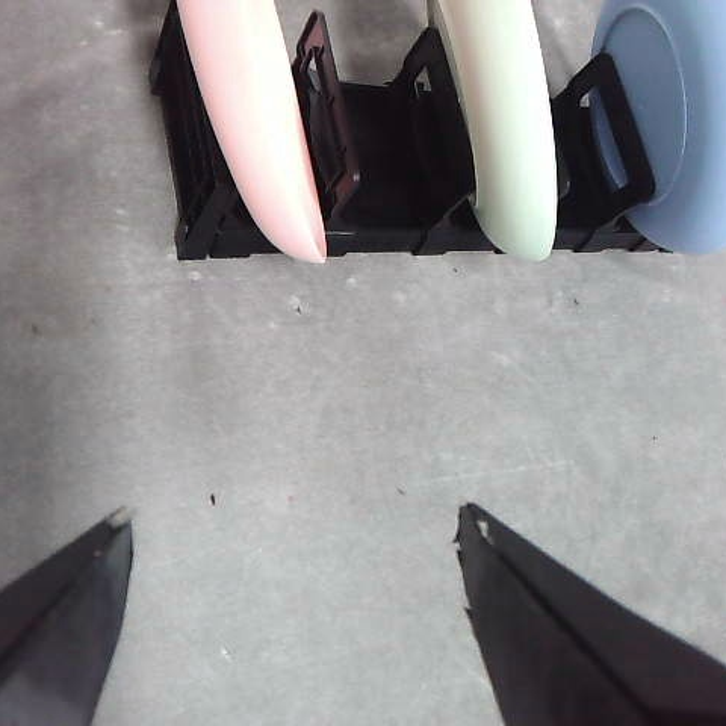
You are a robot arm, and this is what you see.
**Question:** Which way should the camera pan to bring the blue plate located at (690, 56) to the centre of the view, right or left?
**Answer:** right

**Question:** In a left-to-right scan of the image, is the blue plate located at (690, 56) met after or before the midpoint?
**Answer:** after

